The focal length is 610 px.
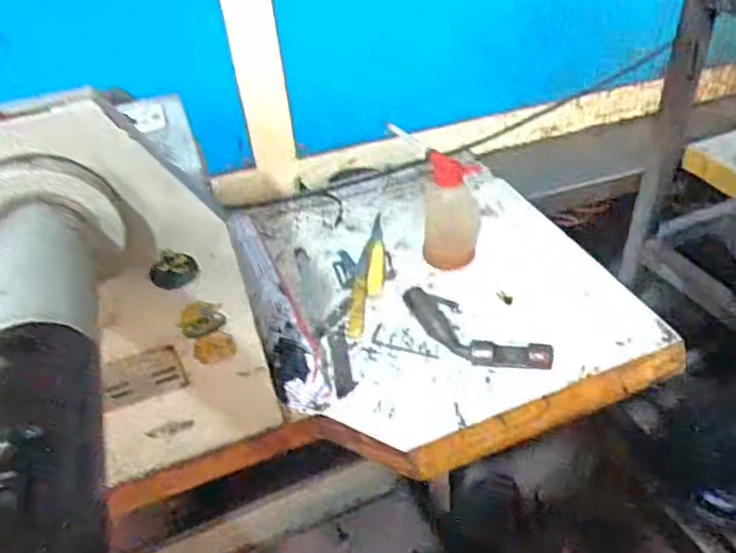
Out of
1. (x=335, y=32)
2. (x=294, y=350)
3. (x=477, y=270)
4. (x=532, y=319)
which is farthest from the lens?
(x=335, y=32)

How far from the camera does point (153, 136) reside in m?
0.552

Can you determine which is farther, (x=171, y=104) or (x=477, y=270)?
(x=477, y=270)

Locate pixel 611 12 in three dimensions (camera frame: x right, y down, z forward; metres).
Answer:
(0.398, -0.433, 1.005)

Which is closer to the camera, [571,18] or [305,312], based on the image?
[305,312]

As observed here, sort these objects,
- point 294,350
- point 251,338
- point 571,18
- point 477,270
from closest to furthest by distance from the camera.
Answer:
point 251,338 → point 294,350 → point 477,270 → point 571,18

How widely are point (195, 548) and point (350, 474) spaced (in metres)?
0.309

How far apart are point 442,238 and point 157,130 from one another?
30.8 centimetres

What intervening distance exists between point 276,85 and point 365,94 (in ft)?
0.523

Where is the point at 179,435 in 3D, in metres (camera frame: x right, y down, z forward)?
(-0.159, 0.134, 0.515)

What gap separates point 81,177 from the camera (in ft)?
1.131

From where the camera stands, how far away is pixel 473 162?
874mm

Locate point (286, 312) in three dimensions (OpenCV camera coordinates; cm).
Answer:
(-8.1, 3.5, 61.0)

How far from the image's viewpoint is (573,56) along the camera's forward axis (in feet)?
3.420

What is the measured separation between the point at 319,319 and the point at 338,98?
0.441 meters

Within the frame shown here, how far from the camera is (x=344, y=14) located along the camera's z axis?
0.900 m

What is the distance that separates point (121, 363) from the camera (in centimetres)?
45.1

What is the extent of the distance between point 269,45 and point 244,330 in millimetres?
516

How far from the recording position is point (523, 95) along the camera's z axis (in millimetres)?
1066

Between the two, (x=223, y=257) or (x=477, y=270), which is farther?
(x=477, y=270)

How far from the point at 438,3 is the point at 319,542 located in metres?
1.002

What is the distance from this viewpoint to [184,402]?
496 millimetres

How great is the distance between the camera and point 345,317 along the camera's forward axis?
0.643 m
